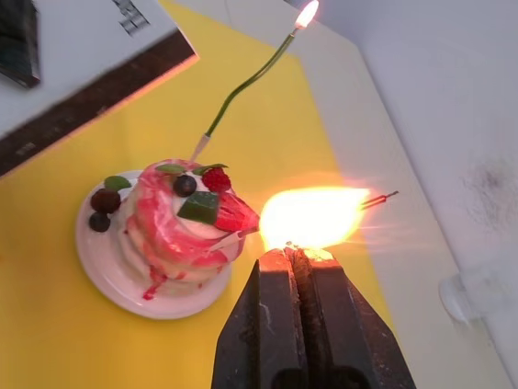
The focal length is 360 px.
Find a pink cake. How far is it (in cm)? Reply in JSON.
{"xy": [174, 223], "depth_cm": 22.1}
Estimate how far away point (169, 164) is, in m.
0.241
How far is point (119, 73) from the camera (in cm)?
13.2
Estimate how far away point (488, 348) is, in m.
0.575
